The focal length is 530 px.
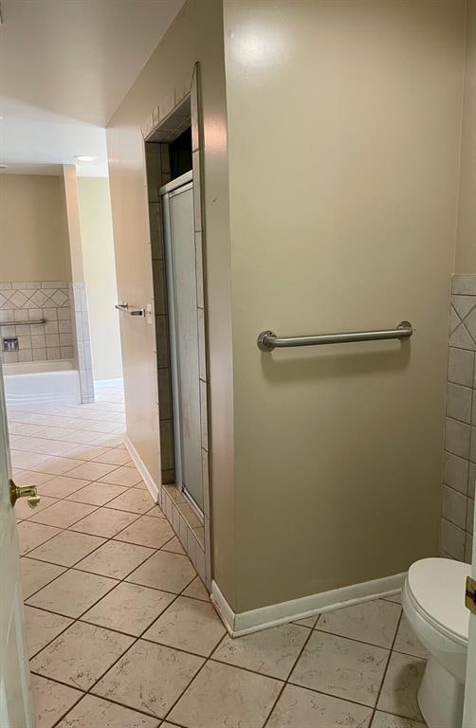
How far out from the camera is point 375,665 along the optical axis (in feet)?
5.81

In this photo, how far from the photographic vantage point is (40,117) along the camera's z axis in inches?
135

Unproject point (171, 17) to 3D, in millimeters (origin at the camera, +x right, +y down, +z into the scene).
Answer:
(-265, -1371, 2090)

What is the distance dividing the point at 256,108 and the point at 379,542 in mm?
1671

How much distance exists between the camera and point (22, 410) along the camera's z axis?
17.4 ft

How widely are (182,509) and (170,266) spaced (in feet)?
4.03

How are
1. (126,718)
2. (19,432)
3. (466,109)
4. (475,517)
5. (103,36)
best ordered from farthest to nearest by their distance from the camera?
(19,432), (103,36), (466,109), (126,718), (475,517)

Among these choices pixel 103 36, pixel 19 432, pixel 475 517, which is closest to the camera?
pixel 475 517

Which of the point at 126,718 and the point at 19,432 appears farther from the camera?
the point at 19,432

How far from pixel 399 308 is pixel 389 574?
1.09 metres

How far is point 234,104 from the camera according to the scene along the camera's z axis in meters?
1.64

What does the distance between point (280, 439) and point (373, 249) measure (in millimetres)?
755

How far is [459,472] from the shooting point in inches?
81.7

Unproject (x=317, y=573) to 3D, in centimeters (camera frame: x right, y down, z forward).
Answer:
(30, 80, 203)

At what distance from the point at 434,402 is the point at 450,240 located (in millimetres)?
629

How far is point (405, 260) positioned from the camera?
194cm

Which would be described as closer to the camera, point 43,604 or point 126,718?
point 126,718

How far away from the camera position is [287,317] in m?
1.81

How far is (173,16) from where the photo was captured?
6.81 ft

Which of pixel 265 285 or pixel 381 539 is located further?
pixel 381 539

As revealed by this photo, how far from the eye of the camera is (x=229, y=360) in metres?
1.78

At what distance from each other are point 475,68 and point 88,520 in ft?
8.90

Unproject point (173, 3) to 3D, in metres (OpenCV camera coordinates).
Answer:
(-0.24, -1.35, 1.98)
